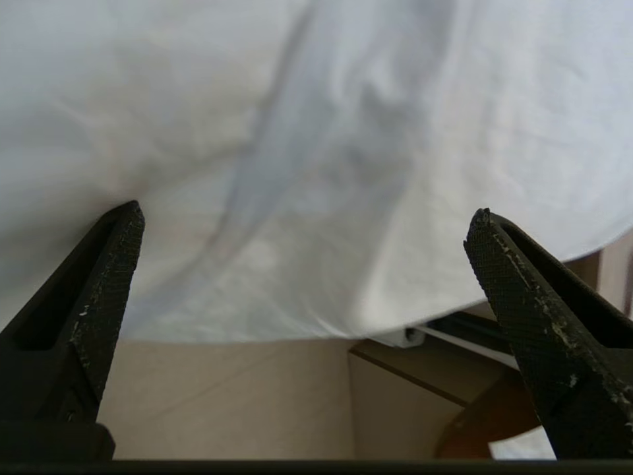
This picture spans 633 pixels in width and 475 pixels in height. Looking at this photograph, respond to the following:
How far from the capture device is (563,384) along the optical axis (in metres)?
0.090

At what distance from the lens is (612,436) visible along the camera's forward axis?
0.075 meters

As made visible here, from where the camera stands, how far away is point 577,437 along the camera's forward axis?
86mm

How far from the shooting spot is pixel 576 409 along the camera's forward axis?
0.086m
